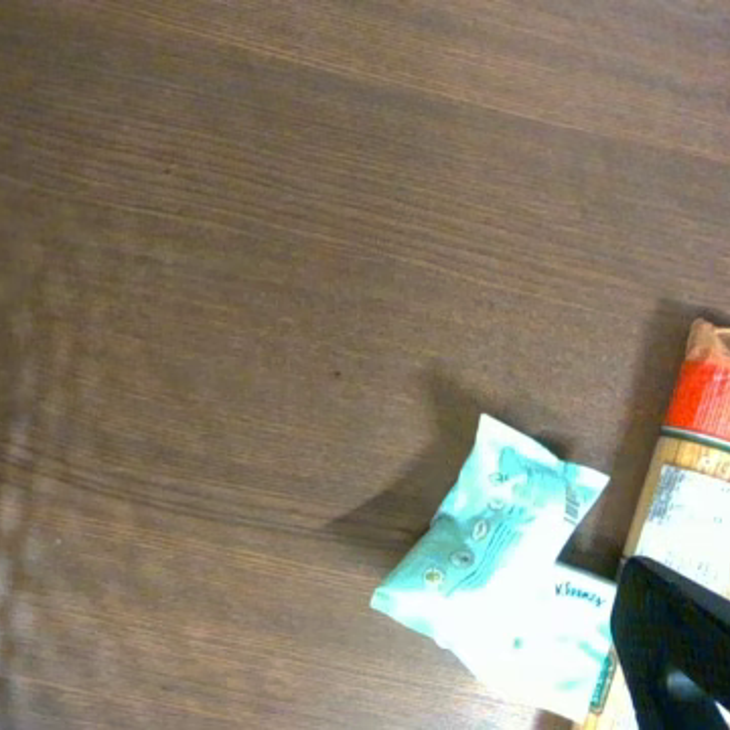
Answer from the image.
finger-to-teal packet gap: 0.269 meters
